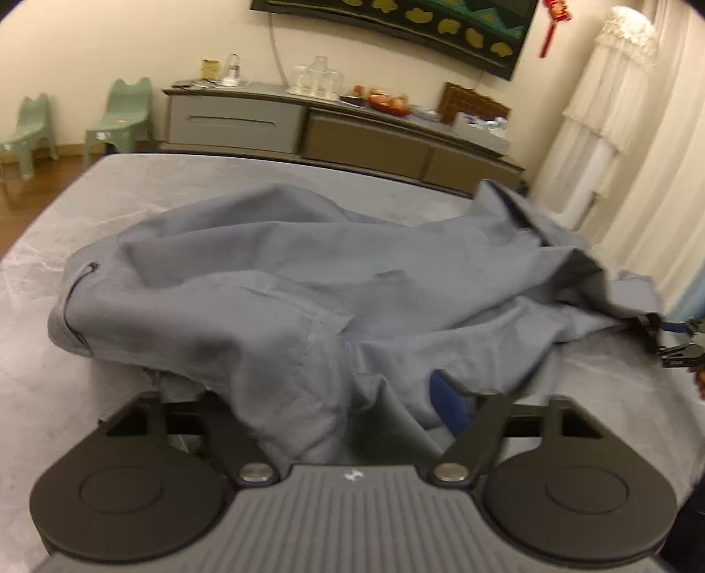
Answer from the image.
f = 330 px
Query: I want to know how far the grey marbled table at [110, 199] is from the camera. Roughly is fine. Write numbers in words.
Result: three hundred forty-four millimetres
Query: Is point [216, 67] nearer the camera than point [240, 181], or is it the reverse?
Result: point [240, 181]
Query: From the camera, how far is the long low sideboard at [343, 127]? Roughly is fine. Write numbers in words.
Result: one thousand two hundred sixty-seven millimetres
